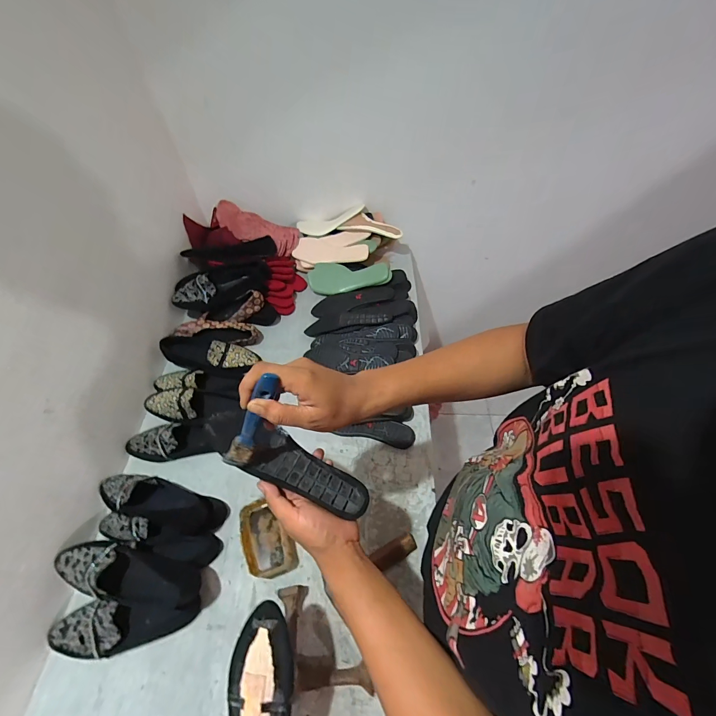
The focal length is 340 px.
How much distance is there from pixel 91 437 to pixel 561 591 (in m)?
0.817

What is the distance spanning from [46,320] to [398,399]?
621 millimetres

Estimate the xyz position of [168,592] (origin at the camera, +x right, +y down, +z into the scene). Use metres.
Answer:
(-0.307, 0.380, 0.547)

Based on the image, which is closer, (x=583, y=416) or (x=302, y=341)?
(x=583, y=416)

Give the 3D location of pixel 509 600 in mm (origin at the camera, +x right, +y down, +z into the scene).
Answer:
(121, 194, 270)

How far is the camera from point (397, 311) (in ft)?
3.139

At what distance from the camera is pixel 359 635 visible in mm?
346

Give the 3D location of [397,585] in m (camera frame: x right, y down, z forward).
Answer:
(0.073, 0.416, 0.620)

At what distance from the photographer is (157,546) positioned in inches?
25.65

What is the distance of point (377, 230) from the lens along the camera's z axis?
3.449 feet

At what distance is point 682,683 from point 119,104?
1.294 metres

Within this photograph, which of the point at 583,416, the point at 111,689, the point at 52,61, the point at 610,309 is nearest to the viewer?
the point at 583,416

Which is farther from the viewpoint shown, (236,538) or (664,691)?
(236,538)

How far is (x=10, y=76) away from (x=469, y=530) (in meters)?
1.300

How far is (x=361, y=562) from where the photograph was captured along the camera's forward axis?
38.9 centimetres

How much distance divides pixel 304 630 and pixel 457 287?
1.219 meters

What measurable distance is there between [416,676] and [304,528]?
0.562 feet

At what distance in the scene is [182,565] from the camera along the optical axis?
23.38 inches

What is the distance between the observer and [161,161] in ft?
3.209

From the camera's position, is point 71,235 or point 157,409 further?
point 157,409

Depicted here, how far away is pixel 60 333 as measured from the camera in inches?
23.96

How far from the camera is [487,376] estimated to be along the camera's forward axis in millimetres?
435

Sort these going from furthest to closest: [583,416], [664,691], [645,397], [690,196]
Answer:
[690,196], [583,416], [645,397], [664,691]
